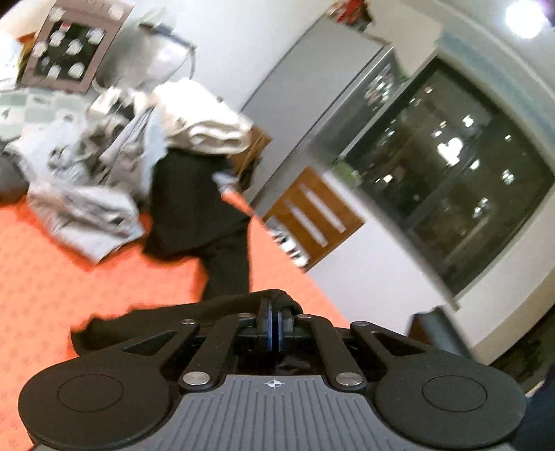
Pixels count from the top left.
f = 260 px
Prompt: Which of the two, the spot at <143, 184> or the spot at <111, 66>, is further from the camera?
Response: the spot at <111, 66>

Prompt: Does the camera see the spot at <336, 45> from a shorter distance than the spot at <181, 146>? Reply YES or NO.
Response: NO

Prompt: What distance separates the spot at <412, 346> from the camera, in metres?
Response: about 0.074 m

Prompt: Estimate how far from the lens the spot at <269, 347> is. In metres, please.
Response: about 0.092 m

